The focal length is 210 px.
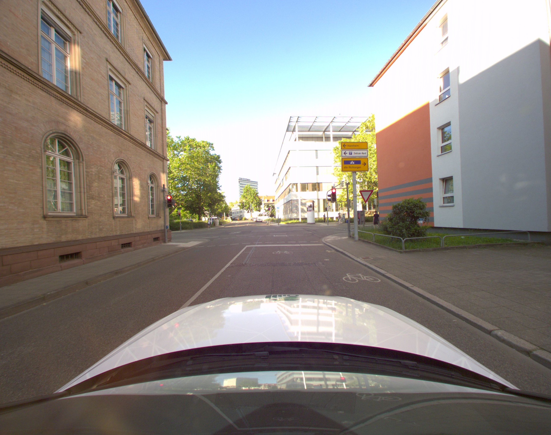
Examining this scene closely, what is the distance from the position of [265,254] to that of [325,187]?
41.7 metres

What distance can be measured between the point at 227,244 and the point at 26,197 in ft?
27.3

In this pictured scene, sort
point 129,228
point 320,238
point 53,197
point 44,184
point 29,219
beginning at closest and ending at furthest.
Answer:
point 29,219
point 44,184
point 53,197
point 129,228
point 320,238

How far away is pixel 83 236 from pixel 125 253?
2.35 m

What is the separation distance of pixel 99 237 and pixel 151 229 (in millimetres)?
4153

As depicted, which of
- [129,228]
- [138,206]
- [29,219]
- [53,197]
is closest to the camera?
[29,219]

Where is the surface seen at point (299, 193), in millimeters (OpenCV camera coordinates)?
(4150, -4778, 43306)

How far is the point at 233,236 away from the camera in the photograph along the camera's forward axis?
1800 cm

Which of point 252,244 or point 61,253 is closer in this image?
point 61,253

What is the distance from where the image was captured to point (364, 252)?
326 inches

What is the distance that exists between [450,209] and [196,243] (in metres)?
15.2

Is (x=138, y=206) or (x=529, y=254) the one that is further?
(x=138, y=206)

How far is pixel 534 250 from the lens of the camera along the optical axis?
6.50 meters

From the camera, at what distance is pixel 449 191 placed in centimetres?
1118

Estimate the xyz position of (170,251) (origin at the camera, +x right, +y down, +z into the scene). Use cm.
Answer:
(-553, 176, 1046)

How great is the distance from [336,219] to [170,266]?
32.2 meters

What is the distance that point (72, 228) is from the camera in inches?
288

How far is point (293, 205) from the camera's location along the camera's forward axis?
4722cm

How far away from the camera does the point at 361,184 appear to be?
4103cm

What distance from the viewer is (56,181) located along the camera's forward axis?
705cm

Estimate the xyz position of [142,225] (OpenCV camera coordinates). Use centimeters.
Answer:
(-778, 49, 1172)

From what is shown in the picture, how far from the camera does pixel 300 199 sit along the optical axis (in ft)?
142

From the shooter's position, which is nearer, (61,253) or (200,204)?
(61,253)
